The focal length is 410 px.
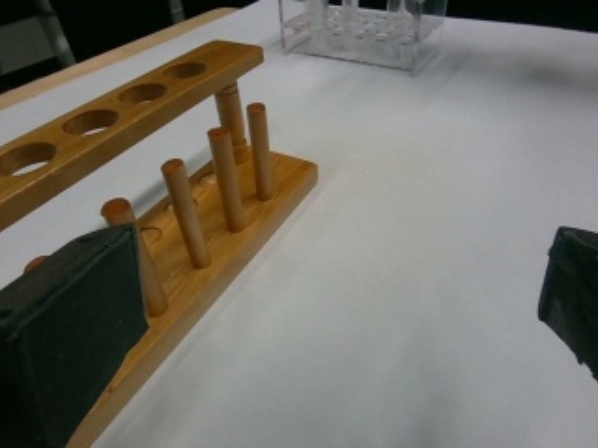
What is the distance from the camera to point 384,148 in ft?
0.985

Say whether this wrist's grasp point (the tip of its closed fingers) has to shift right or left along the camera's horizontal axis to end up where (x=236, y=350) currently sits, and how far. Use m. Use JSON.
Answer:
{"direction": "left", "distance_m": 0.039}

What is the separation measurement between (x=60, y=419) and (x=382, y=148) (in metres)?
0.272

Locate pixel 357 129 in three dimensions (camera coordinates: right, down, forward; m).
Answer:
(0.047, -0.075, 0.323)

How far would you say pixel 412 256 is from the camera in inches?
8.59

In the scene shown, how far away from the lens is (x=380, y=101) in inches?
14.06

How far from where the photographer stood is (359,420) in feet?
0.512

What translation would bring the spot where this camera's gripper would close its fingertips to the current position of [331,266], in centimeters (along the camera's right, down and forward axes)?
(0.7, 1.5, 10.4)

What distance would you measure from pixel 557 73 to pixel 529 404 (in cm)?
34.7

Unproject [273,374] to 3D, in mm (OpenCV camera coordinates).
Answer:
(-11, 64, 173)

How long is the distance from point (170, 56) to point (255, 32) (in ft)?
0.385

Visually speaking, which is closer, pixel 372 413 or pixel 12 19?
pixel 372 413

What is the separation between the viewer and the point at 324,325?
0.620ft

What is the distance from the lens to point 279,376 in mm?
172

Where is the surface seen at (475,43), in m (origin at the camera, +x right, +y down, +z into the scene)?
(0.199, -0.203, 0.452)

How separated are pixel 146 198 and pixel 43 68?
6.618 feet

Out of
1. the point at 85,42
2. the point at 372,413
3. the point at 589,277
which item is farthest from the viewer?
the point at 85,42

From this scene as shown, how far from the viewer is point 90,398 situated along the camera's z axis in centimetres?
6.9

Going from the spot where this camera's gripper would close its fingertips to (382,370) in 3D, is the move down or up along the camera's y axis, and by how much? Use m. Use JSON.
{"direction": "down", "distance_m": 0.054}

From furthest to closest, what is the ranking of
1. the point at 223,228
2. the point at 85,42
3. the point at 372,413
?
the point at 85,42, the point at 223,228, the point at 372,413

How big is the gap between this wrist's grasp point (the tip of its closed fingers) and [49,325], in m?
0.072

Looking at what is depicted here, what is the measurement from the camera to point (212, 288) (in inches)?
7.75

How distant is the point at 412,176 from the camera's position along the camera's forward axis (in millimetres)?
272

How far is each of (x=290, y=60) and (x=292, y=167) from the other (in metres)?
0.228

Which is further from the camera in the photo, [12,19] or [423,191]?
[12,19]

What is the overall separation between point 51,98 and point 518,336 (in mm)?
442

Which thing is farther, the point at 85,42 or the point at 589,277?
the point at 85,42
